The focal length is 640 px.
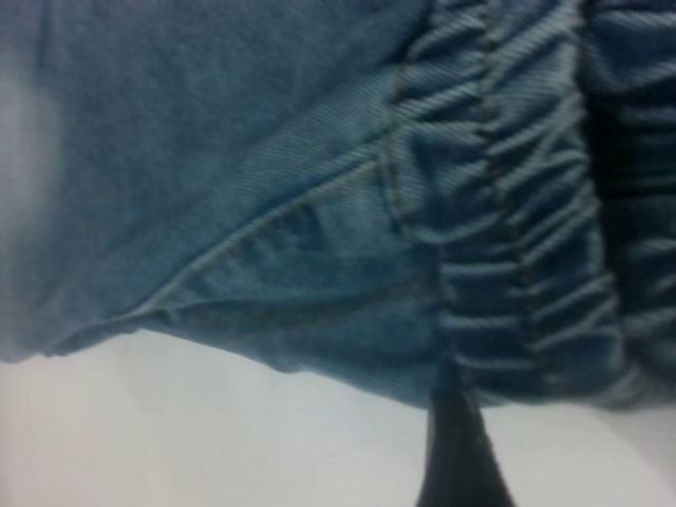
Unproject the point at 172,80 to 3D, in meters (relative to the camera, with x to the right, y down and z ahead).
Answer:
(-0.057, -0.065, 0.232)

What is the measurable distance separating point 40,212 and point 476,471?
10.72 inches

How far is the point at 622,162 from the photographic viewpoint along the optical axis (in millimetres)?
129

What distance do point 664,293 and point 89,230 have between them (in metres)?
0.231

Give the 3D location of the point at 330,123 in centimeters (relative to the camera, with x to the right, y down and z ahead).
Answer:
(-0.1, -3.3, 15.6)

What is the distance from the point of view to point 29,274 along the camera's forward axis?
1.033ft

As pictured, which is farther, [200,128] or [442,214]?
[200,128]

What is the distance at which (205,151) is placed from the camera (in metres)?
0.226

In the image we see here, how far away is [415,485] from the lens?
0.194 m

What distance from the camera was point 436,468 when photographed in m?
0.094

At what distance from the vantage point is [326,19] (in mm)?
174

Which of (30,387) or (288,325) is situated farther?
(30,387)

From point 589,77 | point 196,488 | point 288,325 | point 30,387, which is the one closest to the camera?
point 589,77

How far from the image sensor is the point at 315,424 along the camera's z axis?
223 mm

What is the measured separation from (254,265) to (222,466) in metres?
0.123

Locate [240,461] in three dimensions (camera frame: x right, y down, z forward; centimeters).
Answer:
(-3.7, 8.0, 25.8)

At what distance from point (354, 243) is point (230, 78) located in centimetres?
8.6

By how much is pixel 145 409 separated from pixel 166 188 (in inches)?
4.66

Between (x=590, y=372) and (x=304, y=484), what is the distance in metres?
0.129

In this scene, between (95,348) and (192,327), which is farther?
(95,348)

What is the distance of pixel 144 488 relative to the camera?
0.317 metres

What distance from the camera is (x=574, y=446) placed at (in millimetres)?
157

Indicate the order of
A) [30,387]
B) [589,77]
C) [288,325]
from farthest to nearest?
1. [30,387]
2. [288,325]
3. [589,77]
